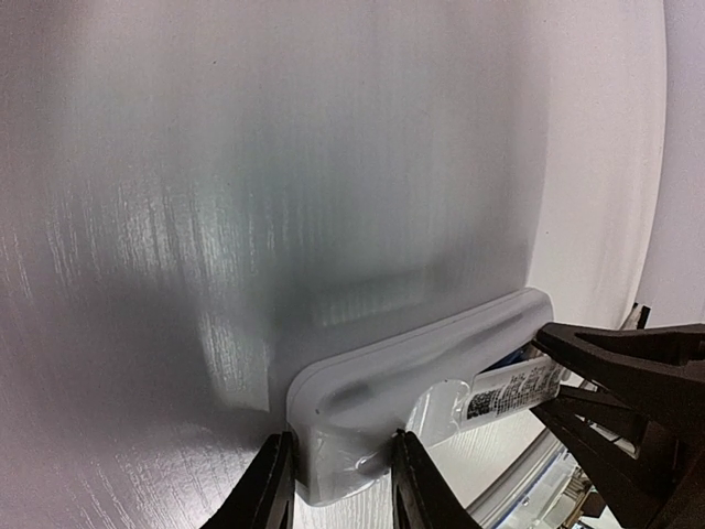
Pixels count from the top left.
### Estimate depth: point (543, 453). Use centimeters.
31 centimeters

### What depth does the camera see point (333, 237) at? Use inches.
4 inches

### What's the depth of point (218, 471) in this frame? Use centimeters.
9 centimeters

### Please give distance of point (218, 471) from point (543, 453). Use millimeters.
359 millimeters

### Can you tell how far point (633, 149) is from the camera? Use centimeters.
28 centimeters

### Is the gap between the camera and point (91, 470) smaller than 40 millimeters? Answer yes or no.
no

